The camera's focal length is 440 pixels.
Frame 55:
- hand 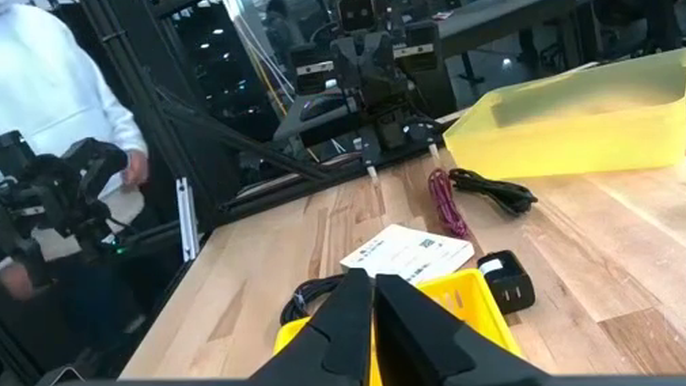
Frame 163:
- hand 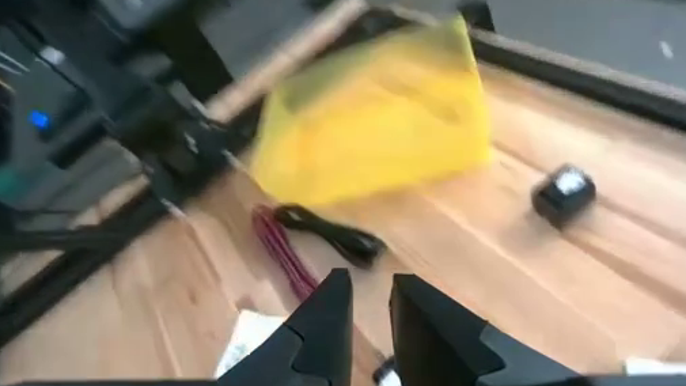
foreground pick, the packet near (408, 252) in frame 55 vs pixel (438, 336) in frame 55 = Pixel (438, 336) in frame 55
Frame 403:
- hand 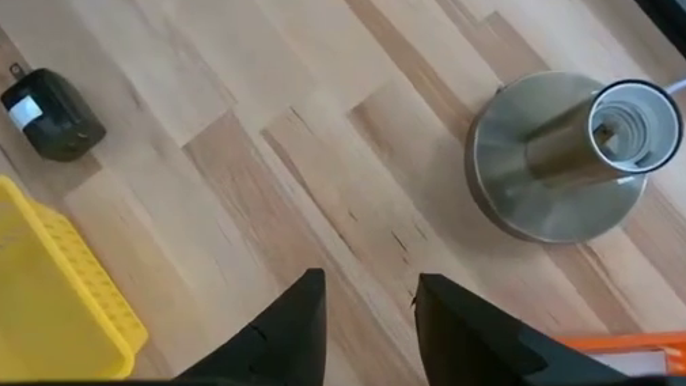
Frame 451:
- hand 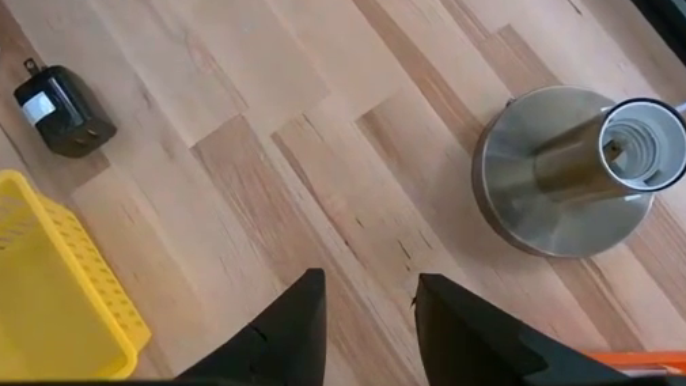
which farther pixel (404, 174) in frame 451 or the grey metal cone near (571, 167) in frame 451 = Pixel (404, 174) in frame 451
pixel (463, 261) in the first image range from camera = 42.5 cm
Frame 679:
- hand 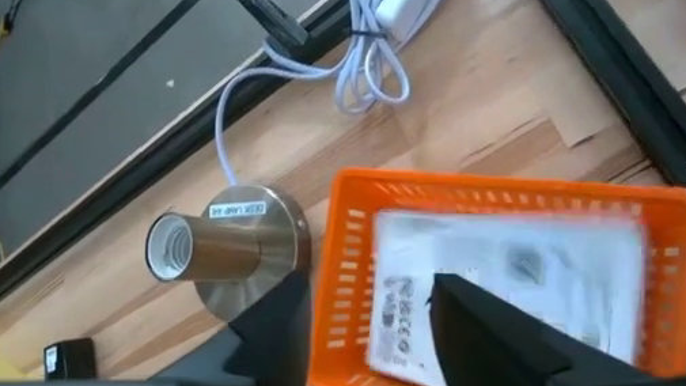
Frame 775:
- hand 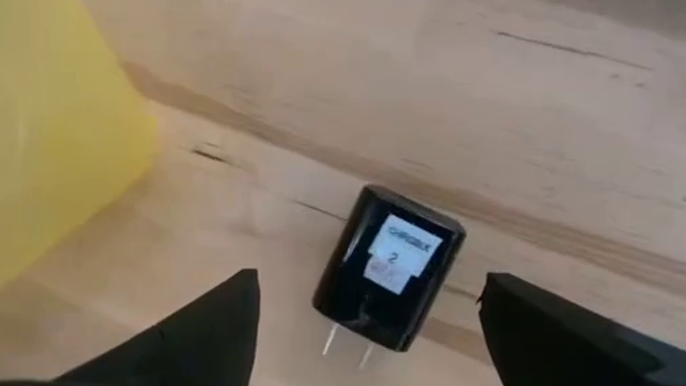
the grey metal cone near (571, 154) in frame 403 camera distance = 21.2 cm
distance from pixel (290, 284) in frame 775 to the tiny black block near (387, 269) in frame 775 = 5.4 cm
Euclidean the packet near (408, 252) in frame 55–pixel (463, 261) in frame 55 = 6.5 cm
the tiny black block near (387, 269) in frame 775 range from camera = 12.4 cm
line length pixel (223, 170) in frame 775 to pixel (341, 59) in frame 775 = 6.1 cm
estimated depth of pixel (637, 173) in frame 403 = 19.2 cm
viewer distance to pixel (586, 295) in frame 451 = 25.9 cm
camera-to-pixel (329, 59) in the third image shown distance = 27.6 cm
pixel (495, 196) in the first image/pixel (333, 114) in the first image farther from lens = Pixel (333, 114) in the first image
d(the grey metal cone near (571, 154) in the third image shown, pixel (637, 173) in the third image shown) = 2.9 cm
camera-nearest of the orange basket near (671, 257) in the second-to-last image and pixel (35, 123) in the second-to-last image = The orange basket near (671, 257) in the second-to-last image
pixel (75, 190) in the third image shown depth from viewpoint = 26.2 cm
